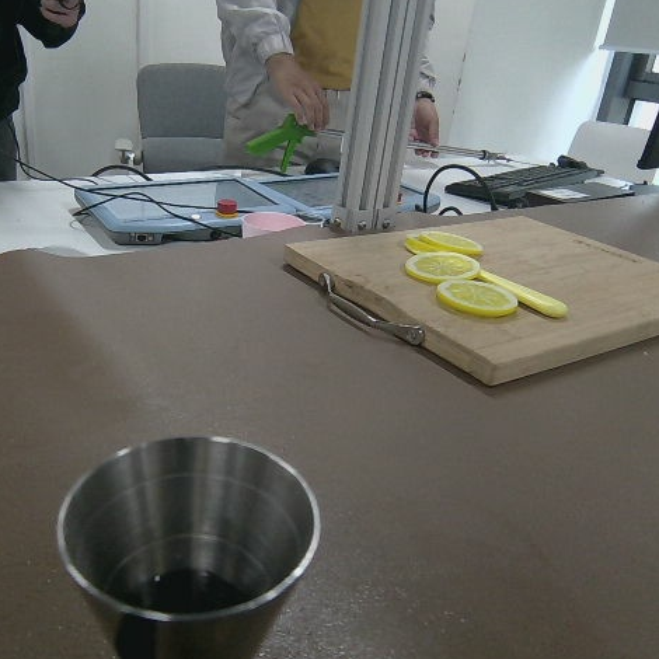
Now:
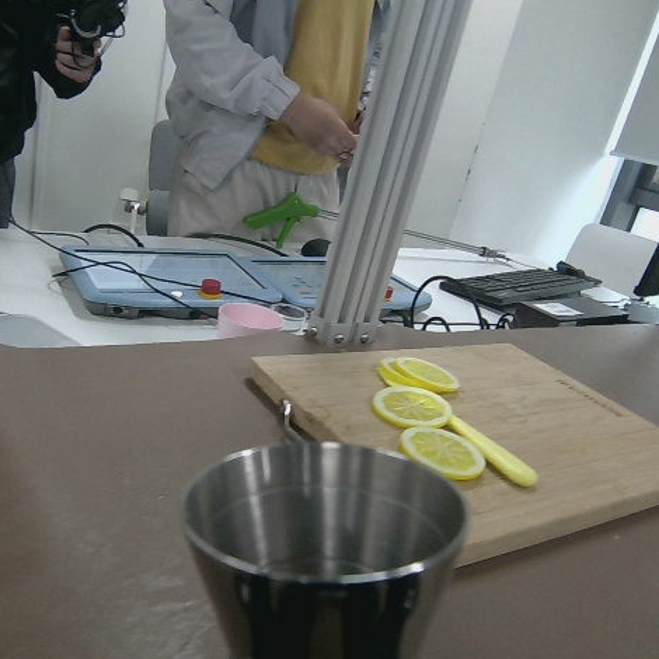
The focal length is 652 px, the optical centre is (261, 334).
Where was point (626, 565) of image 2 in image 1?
[656, 372]
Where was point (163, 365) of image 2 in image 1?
[205, 259]
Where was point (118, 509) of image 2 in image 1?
[196, 364]
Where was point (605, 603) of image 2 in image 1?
[641, 399]
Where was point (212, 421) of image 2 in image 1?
[261, 297]
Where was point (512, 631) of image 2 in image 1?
[561, 423]
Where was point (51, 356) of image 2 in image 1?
[101, 261]
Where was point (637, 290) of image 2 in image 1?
[640, 163]
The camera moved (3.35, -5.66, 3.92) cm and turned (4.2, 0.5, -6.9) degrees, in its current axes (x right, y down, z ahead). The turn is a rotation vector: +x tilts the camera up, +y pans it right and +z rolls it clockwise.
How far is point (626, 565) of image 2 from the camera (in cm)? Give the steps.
In image 1: (656, 372)
Lens distortion: small
Corrected for the turn = (656, 372) rotated by (-4.2, -0.5, 6.9) degrees = (642, 467)
Shift in y = 467 - 565 = -98 px
Pixels from centre = 467 - 334 = 133 px
Depth = (focal length * move down - pixels from centre * move ahead) / shift = (652 * (-5.66) - 133 * 3.92) / (-98) = (-3690.32 - 521.36) / (-98) = -4211.68 / (-98) = 43.0 cm
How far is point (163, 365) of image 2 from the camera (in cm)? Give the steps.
In image 1: (205, 259)
Lens distortion: small
Corrected for the turn = (205, 259) rotated by (-4.2, -0.5, 6.9) degrees = (206, 300)
Shift in y = 300 - 365 = -65 px
Pixels from centre = 300 - 334 = -34 px
Depth = (focal length * move down - pixels from centre * move ahead) / shift = (652 * (-5.66) - (-34) * 3.92) / (-65) = (-3690.32 - (-133.28)) / (-65) = -3557.04 / (-65) = 54.7 cm
